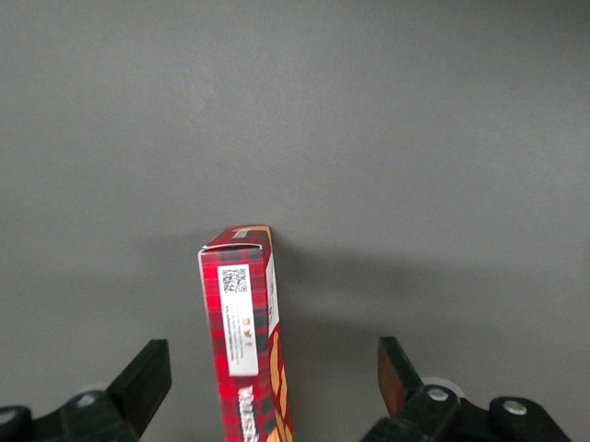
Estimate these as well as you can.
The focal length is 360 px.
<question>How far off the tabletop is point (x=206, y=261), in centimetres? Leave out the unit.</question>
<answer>9.7</answer>
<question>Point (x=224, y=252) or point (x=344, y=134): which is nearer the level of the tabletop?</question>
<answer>point (x=344, y=134)</answer>
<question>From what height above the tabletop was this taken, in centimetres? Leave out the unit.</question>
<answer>32.0</answer>
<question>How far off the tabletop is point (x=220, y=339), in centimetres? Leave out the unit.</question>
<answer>9.8</answer>
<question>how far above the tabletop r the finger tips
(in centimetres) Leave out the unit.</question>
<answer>16.6</answer>
